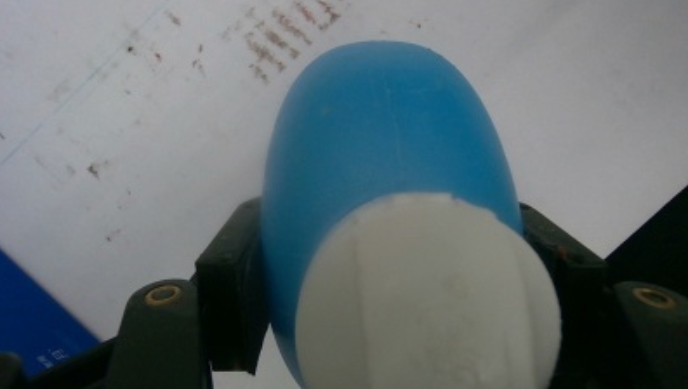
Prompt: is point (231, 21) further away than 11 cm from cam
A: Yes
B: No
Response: A

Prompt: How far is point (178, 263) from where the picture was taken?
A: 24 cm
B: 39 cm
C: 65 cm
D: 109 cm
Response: A

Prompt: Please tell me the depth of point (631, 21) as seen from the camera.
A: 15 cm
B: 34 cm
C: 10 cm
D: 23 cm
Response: D

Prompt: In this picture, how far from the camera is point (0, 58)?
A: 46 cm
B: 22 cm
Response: B

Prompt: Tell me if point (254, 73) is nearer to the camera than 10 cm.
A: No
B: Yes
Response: A

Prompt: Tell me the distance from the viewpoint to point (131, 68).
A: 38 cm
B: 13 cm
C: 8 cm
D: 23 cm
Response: D

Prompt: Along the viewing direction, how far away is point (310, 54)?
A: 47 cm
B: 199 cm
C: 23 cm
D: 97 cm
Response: C

